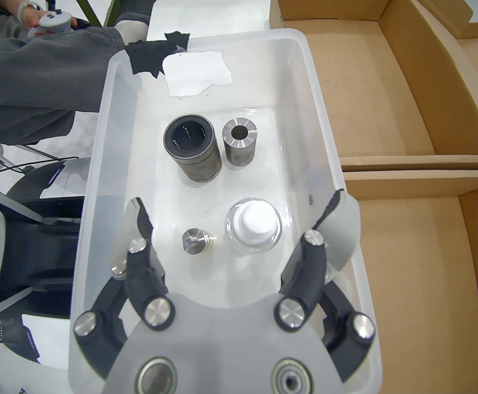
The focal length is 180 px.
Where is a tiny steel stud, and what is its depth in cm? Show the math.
Pixel: (195, 241)
Edges: (191, 254), (202, 230)
Apparent span = sqrt((202 - 191)^2 + (254 - 230)^2) = 26 px
Real span ≈ 2.5 cm
Distance = focal length * real span / apparent span = 180 * 2.5 / 26 = 17.3 cm
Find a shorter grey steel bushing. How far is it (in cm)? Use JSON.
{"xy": [240, 145], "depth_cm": 18.8}
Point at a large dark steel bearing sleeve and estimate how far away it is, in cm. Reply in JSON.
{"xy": [192, 151], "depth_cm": 16.9}
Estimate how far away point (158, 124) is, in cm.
26.1
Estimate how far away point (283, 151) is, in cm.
23.7
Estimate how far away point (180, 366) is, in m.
0.045
